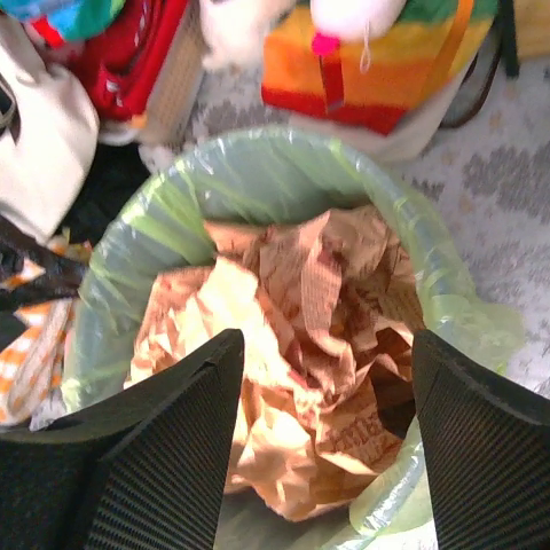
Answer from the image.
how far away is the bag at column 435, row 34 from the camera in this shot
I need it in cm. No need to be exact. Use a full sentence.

In this image, the depth of the bag at column 435, row 34 is roughly 46 cm.

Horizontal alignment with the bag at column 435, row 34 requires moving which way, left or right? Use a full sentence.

The lateral correction needed for the bag at column 435, row 34 is to the right.

